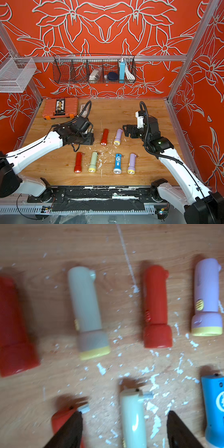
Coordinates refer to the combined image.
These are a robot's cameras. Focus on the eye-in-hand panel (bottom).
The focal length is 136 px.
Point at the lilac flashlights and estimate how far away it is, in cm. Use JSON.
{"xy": [207, 297], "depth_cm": 22.7}
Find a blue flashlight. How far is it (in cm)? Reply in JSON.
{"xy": [219, 412], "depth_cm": 22.9}
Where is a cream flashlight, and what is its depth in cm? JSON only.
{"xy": [131, 423], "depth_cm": 20.4}
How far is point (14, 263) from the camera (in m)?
0.202
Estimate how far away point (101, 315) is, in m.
0.226
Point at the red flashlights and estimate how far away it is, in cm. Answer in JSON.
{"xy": [155, 307], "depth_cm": 20.8}
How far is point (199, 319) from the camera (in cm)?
22.7
